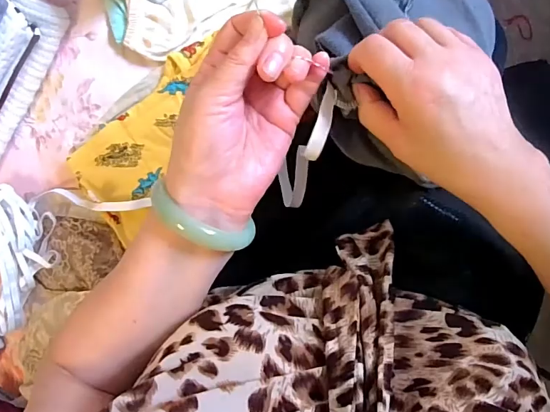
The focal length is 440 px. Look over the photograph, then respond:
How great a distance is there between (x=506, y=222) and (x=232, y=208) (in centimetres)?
17.7

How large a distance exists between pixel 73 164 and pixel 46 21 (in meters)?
0.172

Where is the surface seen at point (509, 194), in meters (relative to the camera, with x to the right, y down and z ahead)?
(0.145, -0.005, 0.245)

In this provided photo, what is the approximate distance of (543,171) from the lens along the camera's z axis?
245 millimetres

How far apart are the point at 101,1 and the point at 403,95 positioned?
1.300ft

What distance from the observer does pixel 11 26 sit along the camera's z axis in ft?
1.275

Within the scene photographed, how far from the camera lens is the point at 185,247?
0.279m

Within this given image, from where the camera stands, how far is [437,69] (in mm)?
232

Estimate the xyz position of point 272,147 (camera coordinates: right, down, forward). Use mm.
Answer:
(-1, -37, 281)

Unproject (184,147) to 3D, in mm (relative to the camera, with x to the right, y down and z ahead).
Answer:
(-54, -35, 259)

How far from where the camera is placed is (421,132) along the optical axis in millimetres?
247

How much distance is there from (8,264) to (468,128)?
516 millimetres

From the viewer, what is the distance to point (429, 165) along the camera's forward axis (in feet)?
0.854

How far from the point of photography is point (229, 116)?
25.3 centimetres

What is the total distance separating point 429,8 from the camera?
0.407 meters

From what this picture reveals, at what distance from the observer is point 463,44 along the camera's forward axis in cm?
24.7
